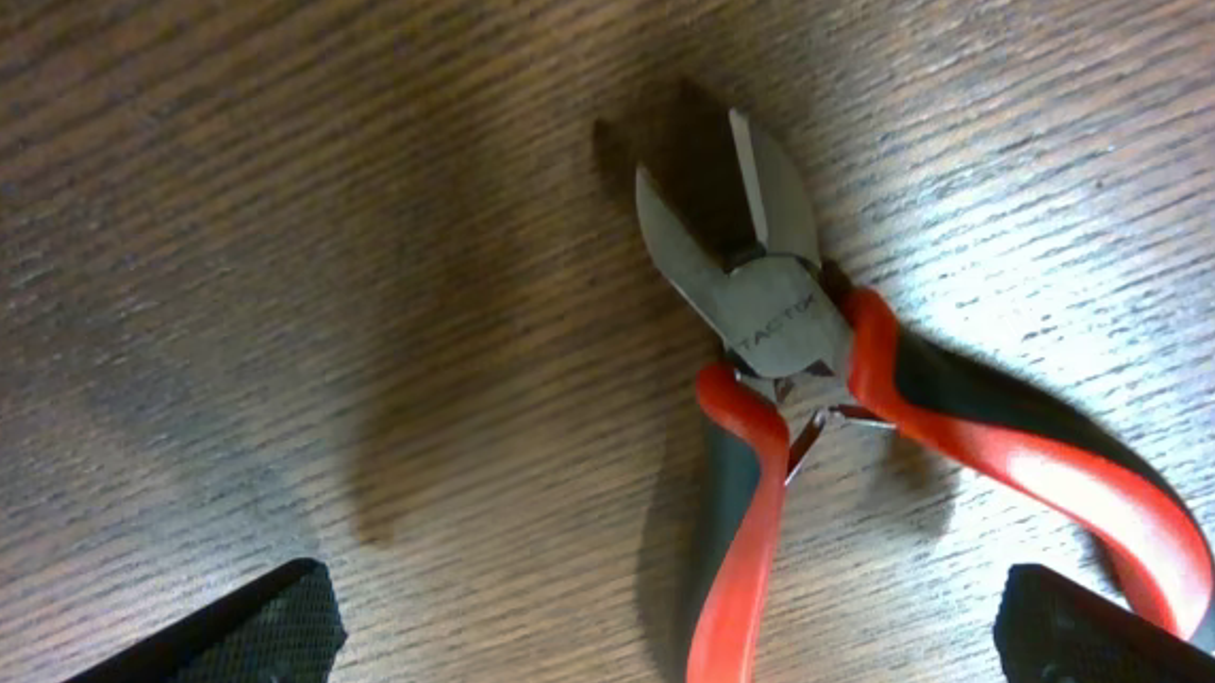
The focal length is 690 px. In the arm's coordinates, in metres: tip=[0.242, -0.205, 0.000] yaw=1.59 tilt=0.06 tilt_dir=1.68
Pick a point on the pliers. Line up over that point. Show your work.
Pliers: pixel (956, 405)
Going straight down, the gripper lands at: (654, 544)
Offset right in the picture ~ 0.037 m
Offset up in the picture ~ 0.029 m
Picture right, in the arm's axes = (cos(yaw), sin(yaw)) = (cos(1.59), sin(1.59)) = (-0.019, 1.000)
Picture up, in the arm's axes = (-sin(yaw), cos(yaw)) = (-1.000, -0.019)
Move = offset right * picture right + offset up * picture up = 0.037 * (-0.019, 1.000) + 0.029 * (-1.000, -0.019) = (-0.030, 0.036) m
Goal = tip + move = (0.242, -0.205) + (-0.030, 0.036) = (0.212, -0.169) m
Length of the move = sqrt((-0.030)**2 + 0.036**2) = 0.047 m
Already lined up (within 0.02 m)? 0.047 >= 0.02, so no
